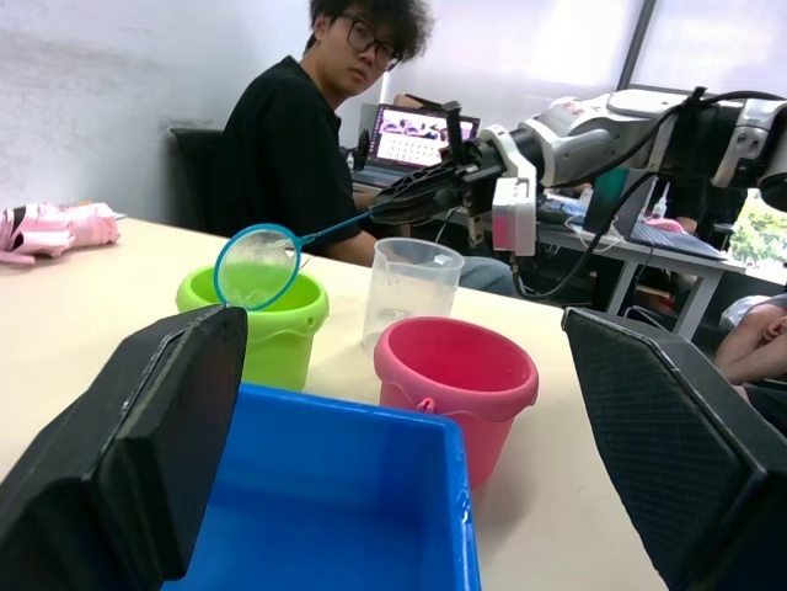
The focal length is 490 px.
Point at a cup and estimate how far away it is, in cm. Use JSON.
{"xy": [416, 273], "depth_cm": 41.3}
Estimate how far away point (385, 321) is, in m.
0.46
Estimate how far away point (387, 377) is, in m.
0.31
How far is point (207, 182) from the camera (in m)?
0.97
